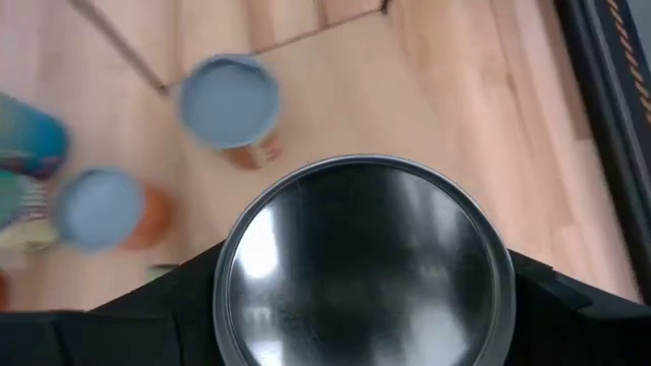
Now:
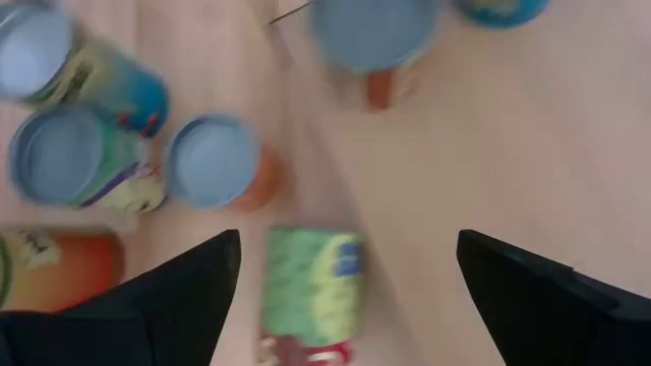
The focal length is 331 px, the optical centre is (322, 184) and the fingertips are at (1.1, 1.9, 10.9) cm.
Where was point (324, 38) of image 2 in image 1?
[198, 117]
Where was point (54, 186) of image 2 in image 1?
out of view
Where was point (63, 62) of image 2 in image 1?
out of view
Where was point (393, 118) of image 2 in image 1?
[261, 176]
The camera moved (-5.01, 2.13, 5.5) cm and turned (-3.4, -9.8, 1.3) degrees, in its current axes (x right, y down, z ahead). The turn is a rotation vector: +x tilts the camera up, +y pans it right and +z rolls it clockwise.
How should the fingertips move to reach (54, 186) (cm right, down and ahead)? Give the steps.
Match in image 1: out of view, so can't triangulate
Depth by eye ≈ 20.6 cm
Right of the camera ≈ -16.9 cm
Down from the camera ≈ 0.1 cm
Offset = (right, down, depth) - fingertips = (-16.9, 0.1, 20.6) - (1.1, 1.9, 10.9) = (-18.0, -1.8, 9.7) cm
Is that point where the fingertips would close? no
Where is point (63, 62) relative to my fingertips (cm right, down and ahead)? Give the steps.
Match in image 1: out of view, so can't triangulate
Depth by eye ≈ 19.5 cm
Right of the camera ≈ -15.5 cm
Down from the camera ≈ -7.3 cm
Offset = (right, down, depth) - fingertips = (-15.5, -7.3, 19.5) - (1.1, 1.9, 10.9) = (-16.6, -9.2, 8.6) cm
Is that point where the fingertips would close? no
